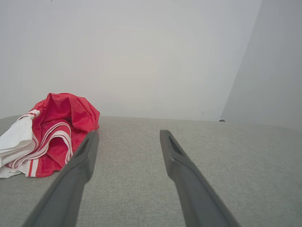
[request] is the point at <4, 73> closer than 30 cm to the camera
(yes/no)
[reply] no
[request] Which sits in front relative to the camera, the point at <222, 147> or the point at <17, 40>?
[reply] the point at <222, 147>
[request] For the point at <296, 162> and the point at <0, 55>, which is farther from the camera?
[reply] the point at <0, 55>
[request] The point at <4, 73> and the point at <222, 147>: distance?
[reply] ~79.0 cm
